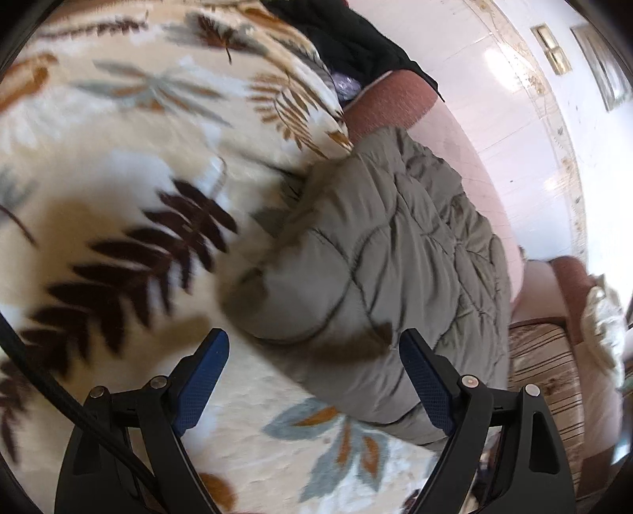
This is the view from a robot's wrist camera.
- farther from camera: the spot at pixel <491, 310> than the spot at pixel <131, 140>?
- yes
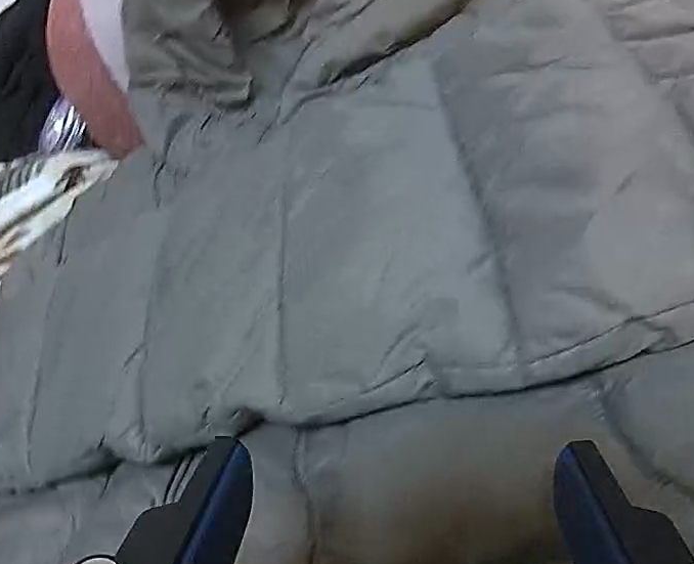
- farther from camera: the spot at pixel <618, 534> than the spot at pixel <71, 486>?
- no
